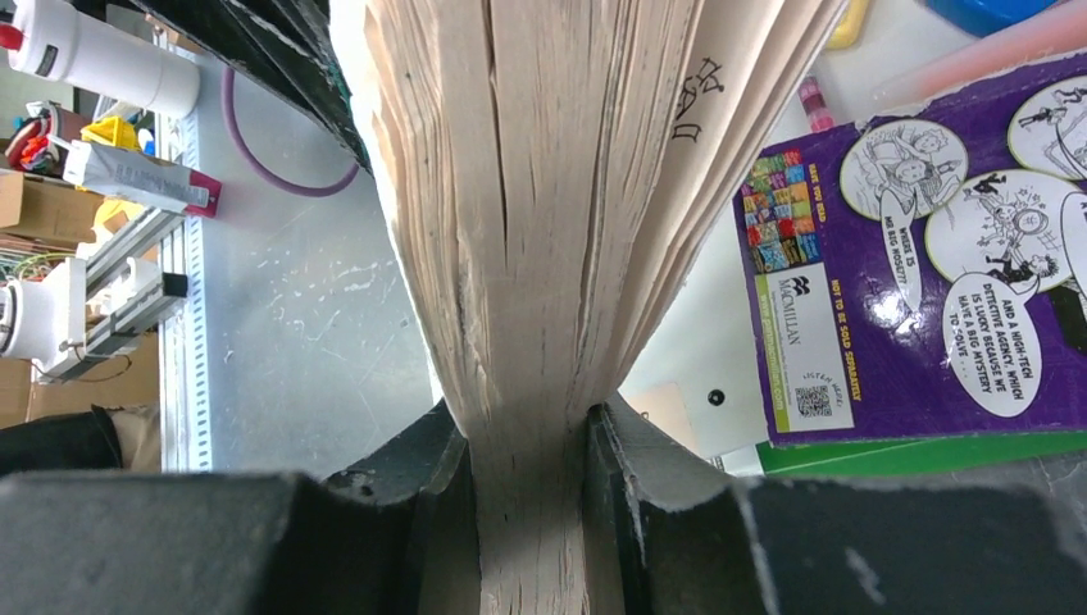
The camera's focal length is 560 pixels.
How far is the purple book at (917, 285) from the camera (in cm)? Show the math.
Real span ≈ 12.6 cm
Opposite edges: (909, 116), (925, 436)
Apparent span = √((925 - 909)² + (436 - 116)²) = 320 px
Depth = focal length × real span / apparent span = 560 × 12.6 / 320 = 22.1 cm
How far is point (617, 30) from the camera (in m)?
0.065
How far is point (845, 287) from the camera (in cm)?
22.3
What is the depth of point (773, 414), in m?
0.228
